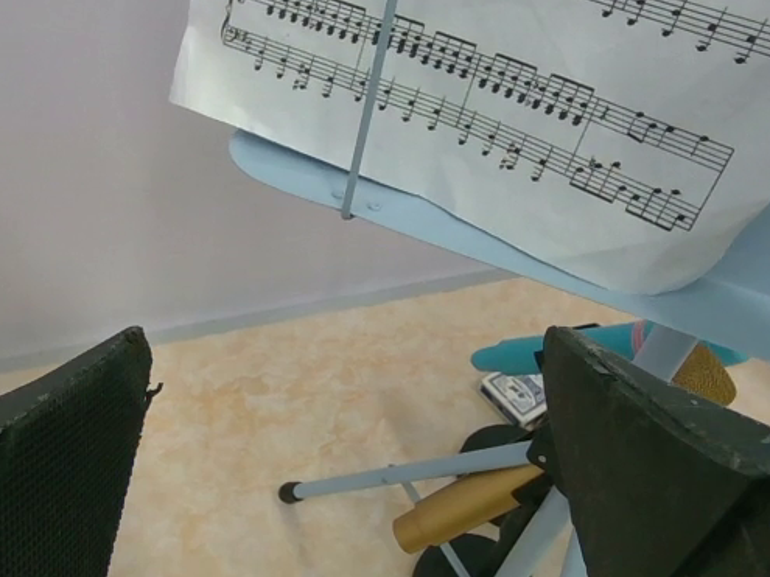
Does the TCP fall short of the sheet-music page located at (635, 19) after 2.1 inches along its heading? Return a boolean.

True

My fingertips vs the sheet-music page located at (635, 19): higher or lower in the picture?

Lower

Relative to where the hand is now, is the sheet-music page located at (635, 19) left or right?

Right

